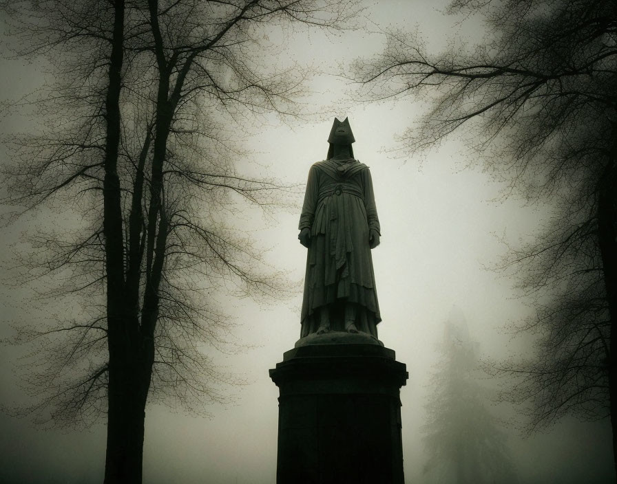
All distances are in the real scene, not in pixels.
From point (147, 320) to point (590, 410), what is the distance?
954 cm

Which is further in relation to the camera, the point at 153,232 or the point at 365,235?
the point at 153,232

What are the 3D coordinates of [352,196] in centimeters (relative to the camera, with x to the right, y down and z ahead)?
(59, -60, 722)

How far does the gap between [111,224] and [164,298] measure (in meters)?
1.88

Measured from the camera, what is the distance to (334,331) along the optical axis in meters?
6.50

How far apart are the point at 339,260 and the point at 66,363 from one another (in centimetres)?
586

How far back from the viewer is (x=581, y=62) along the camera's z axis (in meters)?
9.12

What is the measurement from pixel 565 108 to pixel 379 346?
5899 millimetres

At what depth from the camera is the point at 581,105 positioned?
9.26 meters

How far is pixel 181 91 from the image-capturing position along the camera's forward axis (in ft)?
35.6

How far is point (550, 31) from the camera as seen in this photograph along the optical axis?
8945mm

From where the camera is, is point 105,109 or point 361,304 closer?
point 361,304

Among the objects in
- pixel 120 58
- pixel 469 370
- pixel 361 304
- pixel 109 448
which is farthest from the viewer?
pixel 469 370

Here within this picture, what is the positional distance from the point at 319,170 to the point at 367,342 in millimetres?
2579

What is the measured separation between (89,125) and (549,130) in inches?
321

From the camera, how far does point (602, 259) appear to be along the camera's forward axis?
35.1ft

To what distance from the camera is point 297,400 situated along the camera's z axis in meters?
5.93

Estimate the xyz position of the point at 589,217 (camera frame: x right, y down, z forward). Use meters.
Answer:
(5.52, -0.48, 10.70)

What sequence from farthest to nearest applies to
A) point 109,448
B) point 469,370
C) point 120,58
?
1. point 469,370
2. point 120,58
3. point 109,448

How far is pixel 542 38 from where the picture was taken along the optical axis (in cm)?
885

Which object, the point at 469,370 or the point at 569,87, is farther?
the point at 469,370

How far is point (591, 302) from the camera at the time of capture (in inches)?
444

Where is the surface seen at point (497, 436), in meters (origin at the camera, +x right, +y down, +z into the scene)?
(7.63, 7.88, 22.00)
